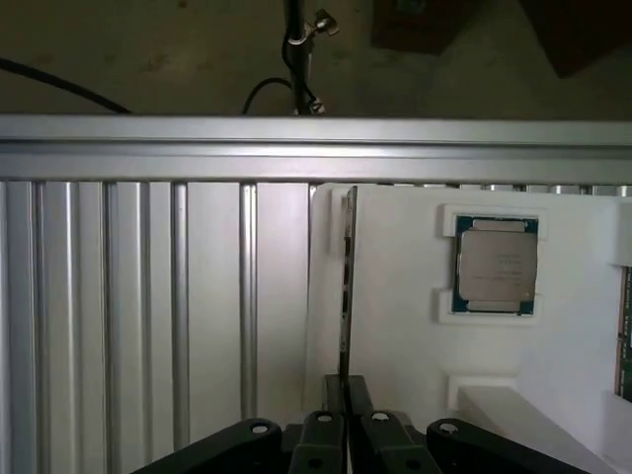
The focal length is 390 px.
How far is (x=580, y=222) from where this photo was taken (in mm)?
221

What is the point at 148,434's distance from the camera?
0.226 metres

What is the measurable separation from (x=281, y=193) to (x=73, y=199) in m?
0.120

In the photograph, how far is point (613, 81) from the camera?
3.617 feet

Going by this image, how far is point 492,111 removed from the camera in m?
1.090

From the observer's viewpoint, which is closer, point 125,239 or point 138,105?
point 125,239

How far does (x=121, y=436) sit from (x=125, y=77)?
43.41 inches

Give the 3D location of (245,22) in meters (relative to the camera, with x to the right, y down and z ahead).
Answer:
(-0.196, -0.616, 1.082)

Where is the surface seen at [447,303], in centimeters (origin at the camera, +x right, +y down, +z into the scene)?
(7.2, 3.4, 21.1)

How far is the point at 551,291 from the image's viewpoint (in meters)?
0.221

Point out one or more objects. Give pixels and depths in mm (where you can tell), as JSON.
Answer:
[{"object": "ram", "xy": [346, 286]}, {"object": "green strip", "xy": [627, 337], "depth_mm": 217}, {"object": "CPU chip", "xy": [496, 265], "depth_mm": 207}, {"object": "white tray", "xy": [395, 327], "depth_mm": 219}, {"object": "slotted aluminium table", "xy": [149, 316], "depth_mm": 225}]

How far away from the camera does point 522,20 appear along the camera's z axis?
1101 mm

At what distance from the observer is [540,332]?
22.1cm

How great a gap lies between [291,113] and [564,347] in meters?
0.968

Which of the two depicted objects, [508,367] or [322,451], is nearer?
[322,451]

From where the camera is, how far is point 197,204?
224 millimetres

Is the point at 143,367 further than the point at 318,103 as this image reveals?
No

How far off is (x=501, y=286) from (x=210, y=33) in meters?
1.134
